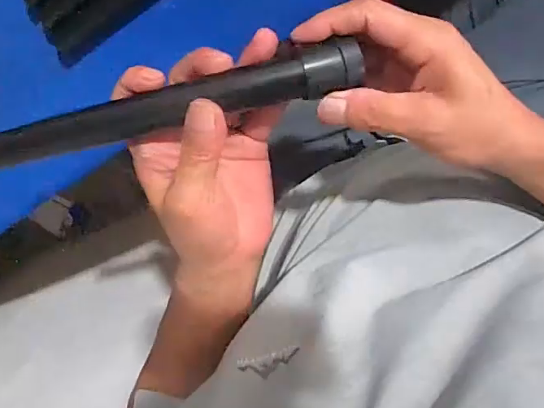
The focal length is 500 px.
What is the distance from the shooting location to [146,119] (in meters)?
0.280

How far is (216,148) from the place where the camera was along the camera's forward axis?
0.264m

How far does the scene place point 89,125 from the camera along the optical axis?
27.8 cm

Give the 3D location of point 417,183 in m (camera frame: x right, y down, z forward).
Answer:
(0.107, -0.012, 0.356)

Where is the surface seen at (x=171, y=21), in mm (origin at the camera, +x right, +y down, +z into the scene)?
(-77, -141, 364)

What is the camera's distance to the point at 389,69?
289 mm

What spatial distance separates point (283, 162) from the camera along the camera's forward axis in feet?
1.607

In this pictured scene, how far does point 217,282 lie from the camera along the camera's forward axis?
316 mm

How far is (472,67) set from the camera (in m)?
0.246

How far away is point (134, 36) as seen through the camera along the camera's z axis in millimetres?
374

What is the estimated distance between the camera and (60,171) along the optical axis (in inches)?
20.96

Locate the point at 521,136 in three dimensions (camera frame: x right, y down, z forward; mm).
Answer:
(146, -32, 261)
